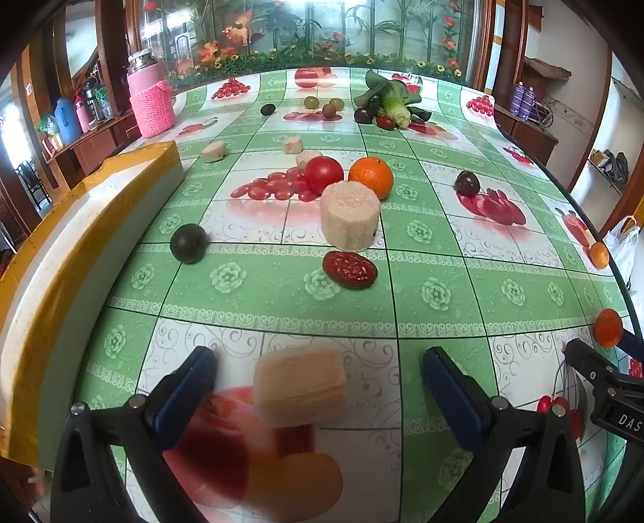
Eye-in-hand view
Which way should a wrist camera swing, right or left, to re-center its view from the pink-sleeved jar to the tomato @ (x=324, y=174)? Answer in JSON.
=> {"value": "right"}
For the slowest grab of the pink-sleeved jar, should the gripper parked at the left or right edge of the picture be used? Answer in JSON.
=> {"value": "right"}
From which side of the photo should a sideways-moving cover start so that the pale sugarcane chunk @ (x=300, y=388) stays visible longer than the plum, right or left? Answer in JSON.
=> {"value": "right"}
Would 'it's to the left of the dark round fruit @ (x=188, y=243)' be a correct hint for locating the tomato @ (x=324, y=174) in this photo? Answer in JSON.
=> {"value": "no"}
Suppose I flip the picture like a mirror. Where does the red date land relative to the dark round fruit @ (x=188, y=243): right or left? Answer in JSON.
=> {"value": "left"}
If a marble started at the plum and rolled straight toward the left edge of the photo, would it cross the photo's centre line? Answer in JSON.
=> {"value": "yes"}
